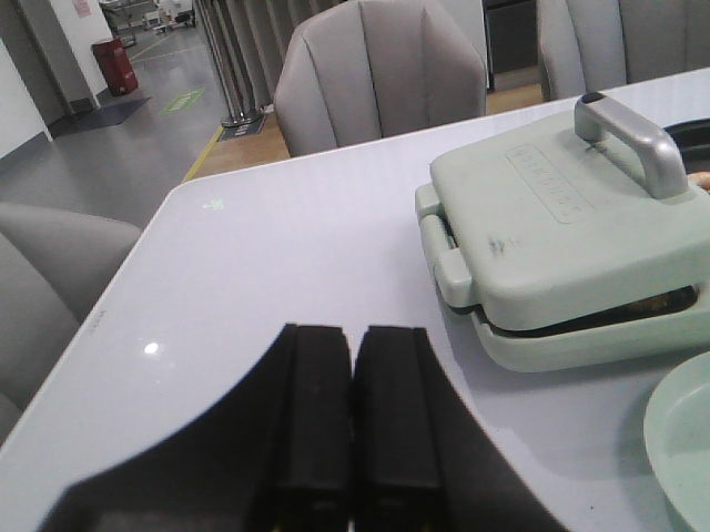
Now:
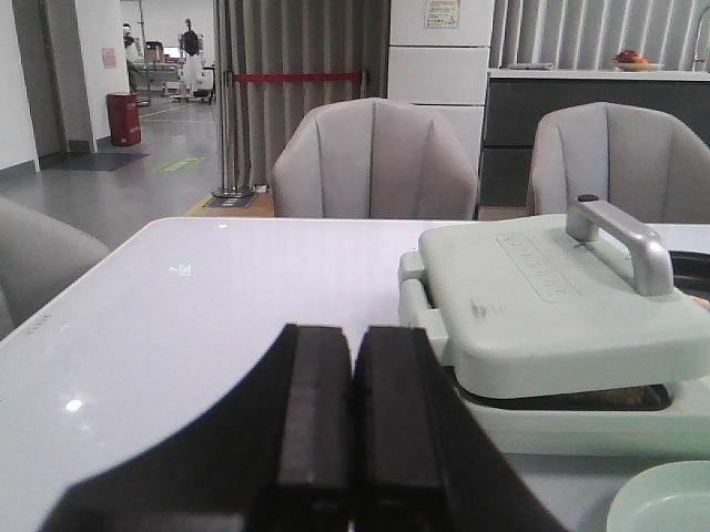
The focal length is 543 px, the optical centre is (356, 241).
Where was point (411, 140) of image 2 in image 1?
[406, 35]
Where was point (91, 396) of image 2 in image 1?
[161, 383]
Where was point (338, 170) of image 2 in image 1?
[339, 85]
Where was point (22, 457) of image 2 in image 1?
[118, 453]
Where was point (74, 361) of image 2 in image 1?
[138, 352]
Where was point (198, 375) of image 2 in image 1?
[250, 343]
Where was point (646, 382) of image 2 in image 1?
[668, 289]
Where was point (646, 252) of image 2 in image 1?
[655, 154]
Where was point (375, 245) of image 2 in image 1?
[390, 168]
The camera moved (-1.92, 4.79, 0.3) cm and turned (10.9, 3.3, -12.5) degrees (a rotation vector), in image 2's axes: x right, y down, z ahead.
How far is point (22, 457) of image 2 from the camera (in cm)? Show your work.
Match in image 1: (118, 453)
Lens distortion: small
Corrected for the turn = (118, 453) rotated by (-10.9, -3.3, 12.5) degrees = (-2, 521)
Parallax in y = 521 − 457 = 64 px
Pixels from centre = 521 − 241 = 280 px
Depth = (focal length × move down − pixels from centre × move ahead) / parallax = (543 × 4.79 − 280 × 0.3) / 64 = (2600.97 − 84) / 64 = 2516.97 / 64 = 39.3 cm
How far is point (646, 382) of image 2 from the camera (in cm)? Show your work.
Match in image 1: (668, 289)
Lens distortion: small
Corrected for the turn = (668, 289) rotated by (-10.9, -3.3, 12.5) degrees = (612, 458)
Parallax in y = 458 − 382 = 76 px
Pixels from centre = 458 − 241 = 217 px
Depth = (focal length × move down − pixels from centre × move ahead) / parallax = (543 × 4.79 − 217 × 0.3) / 76 = (2600.97 − 65.1) / 76 = 2535.87 / 76 = 33.4 cm
